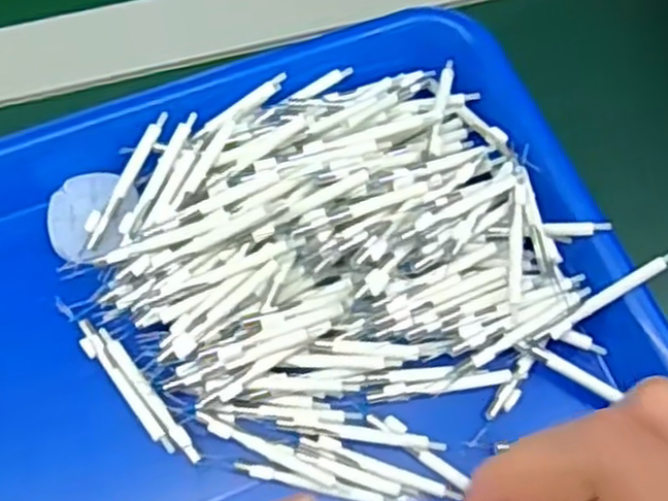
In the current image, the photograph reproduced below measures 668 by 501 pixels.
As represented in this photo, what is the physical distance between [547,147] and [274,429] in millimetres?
153

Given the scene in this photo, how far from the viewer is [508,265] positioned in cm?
30.5

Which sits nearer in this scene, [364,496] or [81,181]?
[364,496]

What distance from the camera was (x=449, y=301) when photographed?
303mm

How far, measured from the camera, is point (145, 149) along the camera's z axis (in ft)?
1.03

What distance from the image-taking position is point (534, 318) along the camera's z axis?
1.015ft

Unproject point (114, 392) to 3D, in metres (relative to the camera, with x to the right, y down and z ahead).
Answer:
(-0.080, 0.052, 0.298)

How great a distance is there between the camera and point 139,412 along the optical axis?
0.953ft

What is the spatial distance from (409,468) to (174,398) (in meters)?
0.09

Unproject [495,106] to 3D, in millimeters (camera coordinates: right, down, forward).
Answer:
(67, -60, 340)

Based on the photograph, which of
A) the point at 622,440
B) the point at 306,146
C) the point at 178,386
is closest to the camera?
the point at 622,440

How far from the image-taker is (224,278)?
0.967ft

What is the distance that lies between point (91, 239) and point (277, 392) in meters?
0.09

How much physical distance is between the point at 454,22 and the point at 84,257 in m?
0.18

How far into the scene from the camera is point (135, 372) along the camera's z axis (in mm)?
293

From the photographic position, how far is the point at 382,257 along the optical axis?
29.8 centimetres

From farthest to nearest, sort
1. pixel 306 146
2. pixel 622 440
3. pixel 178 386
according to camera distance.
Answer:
pixel 306 146 > pixel 178 386 > pixel 622 440

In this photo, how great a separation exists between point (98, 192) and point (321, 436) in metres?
0.13

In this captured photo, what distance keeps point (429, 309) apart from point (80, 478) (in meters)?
0.14

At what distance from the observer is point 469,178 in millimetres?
312

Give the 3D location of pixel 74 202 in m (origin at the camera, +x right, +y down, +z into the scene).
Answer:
(-0.101, -0.019, 0.318)

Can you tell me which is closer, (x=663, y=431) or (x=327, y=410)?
(x=663, y=431)

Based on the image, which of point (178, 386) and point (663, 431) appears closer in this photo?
point (663, 431)
